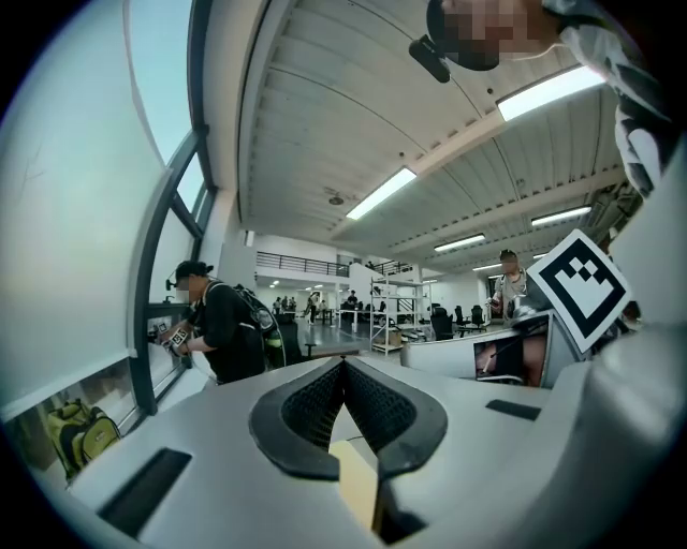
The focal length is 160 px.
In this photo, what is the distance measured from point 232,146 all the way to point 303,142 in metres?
0.73

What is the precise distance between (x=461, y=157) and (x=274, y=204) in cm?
286.5

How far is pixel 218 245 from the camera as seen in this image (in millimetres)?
1597

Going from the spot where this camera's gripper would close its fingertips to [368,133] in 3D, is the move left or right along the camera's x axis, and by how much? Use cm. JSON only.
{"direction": "right", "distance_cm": 25.2}

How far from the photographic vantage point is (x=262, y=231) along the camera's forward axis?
303.7 centimetres

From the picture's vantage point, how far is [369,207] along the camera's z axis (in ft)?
6.79

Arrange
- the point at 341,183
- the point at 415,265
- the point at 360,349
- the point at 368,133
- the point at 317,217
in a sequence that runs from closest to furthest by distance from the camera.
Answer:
the point at 368,133 < the point at 341,183 < the point at 317,217 < the point at 360,349 < the point at 415,265

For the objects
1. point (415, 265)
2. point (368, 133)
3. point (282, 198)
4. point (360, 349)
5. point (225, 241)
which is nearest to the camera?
point (368, 133)

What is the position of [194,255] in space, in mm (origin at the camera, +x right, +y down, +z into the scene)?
(-1631, -245, 1415)

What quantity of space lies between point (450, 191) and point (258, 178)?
111.74 inches

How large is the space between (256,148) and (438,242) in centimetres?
411.8

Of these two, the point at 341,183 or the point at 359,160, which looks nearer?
the point at 359,160

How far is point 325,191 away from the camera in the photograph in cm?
228.6

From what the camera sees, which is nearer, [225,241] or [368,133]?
[368,133]

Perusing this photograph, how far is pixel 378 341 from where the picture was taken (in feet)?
13.08

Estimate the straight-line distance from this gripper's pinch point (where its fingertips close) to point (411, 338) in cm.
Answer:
469.6

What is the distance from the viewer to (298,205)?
2.65 metres

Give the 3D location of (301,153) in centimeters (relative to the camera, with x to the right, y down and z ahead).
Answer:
(-49.0, -145.3, 159.5)

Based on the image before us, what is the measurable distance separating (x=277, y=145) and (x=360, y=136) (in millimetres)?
913

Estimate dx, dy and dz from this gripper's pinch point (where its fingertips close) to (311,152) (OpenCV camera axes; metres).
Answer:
(-0.369, -1.501, 1.475)

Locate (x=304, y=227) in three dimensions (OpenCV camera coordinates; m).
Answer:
(-0.837, -1.082, 3.365)

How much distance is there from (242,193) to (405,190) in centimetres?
240.9

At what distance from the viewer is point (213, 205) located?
1.59m

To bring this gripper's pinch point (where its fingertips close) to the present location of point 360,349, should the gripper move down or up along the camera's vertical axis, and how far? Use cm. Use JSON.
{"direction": "down", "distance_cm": 162.3}

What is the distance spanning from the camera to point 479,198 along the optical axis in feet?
6.78

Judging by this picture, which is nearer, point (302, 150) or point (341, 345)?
point (302, 150)

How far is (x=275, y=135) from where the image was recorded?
131.4cm
